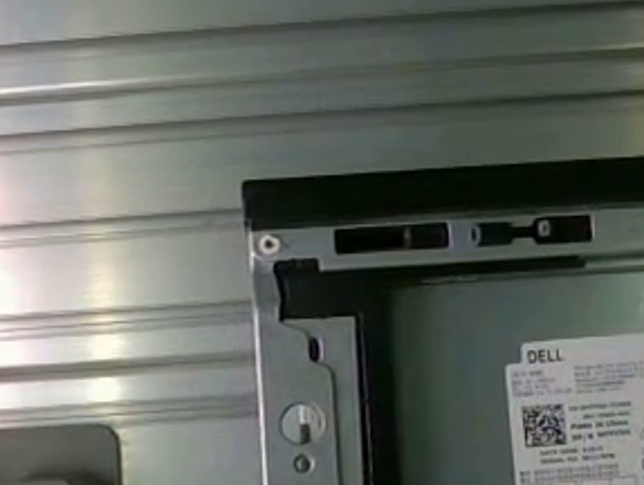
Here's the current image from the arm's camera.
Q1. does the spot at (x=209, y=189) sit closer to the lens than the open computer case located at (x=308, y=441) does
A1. no

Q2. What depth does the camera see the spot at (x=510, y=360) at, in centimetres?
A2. 21.7 cm or so.

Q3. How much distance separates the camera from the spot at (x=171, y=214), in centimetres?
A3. I'd say 38.1 cm.

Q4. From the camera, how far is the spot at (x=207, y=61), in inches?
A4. Its depth is about 15.5 in.

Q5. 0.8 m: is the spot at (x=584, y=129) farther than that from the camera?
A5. no

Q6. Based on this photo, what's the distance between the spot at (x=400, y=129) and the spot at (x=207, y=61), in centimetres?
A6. They're about 8.8 cm apart.

